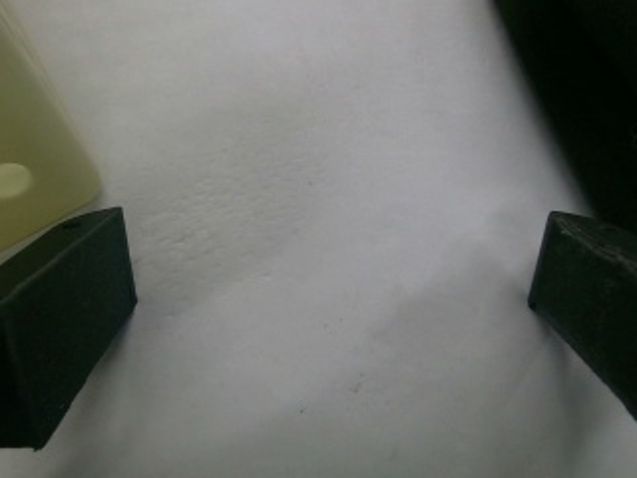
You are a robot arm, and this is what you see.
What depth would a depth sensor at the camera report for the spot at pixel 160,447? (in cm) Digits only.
8.5
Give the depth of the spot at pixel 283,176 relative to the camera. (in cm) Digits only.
11.1
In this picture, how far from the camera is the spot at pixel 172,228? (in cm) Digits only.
10.4
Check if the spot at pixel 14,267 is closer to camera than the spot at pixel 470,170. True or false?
True.
